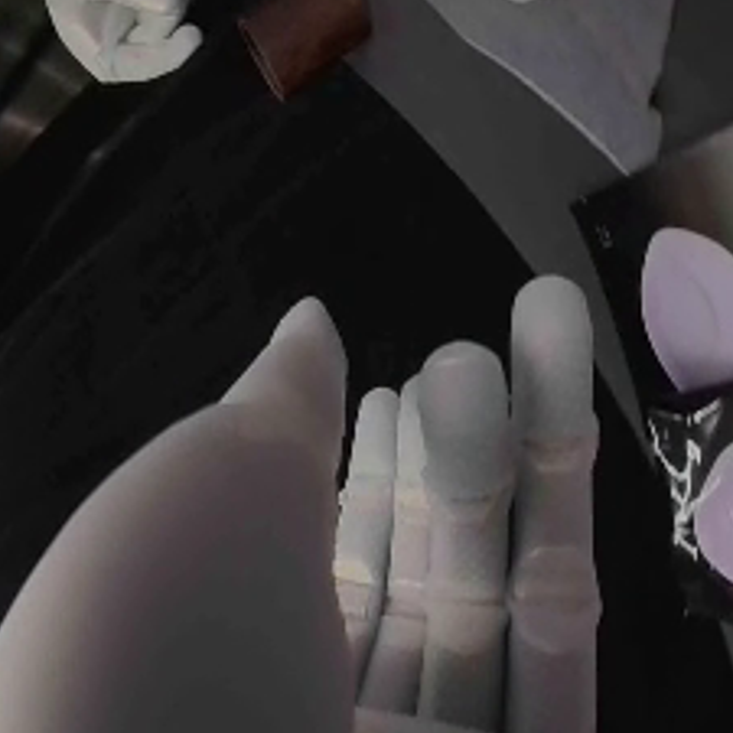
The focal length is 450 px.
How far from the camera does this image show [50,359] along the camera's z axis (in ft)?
3.150

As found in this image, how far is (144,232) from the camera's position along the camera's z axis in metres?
0.997

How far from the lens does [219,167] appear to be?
3.284ft

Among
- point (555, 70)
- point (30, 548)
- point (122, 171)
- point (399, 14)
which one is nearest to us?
point (555, 70)

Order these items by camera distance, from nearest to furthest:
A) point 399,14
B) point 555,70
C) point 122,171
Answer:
point 555,70 → point 399,14 → point 122,171

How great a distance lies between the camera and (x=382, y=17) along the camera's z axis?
38.7 cm

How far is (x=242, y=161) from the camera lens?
99.1cm

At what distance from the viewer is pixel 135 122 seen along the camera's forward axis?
1112 millimetres

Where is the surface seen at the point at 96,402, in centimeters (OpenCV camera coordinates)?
(-60.4, 4.4, 87.3)

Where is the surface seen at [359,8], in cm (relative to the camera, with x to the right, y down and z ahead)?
(0.8, -28.2, 39.9)

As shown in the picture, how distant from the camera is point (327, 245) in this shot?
0.859 m

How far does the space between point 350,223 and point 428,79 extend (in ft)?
1.628

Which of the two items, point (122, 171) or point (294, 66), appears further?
point (122, 171)

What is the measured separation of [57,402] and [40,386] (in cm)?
9.8

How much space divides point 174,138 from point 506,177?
3.344ft

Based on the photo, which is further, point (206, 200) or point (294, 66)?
point (206, 200)

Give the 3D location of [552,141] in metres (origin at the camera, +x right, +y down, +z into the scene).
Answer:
(0.121, -0.117, 0.271)

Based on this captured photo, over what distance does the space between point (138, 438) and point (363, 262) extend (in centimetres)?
51.7

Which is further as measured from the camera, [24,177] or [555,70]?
[24,177]

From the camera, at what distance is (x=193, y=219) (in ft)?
3.178

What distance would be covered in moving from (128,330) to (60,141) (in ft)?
1.880

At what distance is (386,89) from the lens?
46.9 centimetres

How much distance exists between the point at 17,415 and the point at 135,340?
443 millimetres
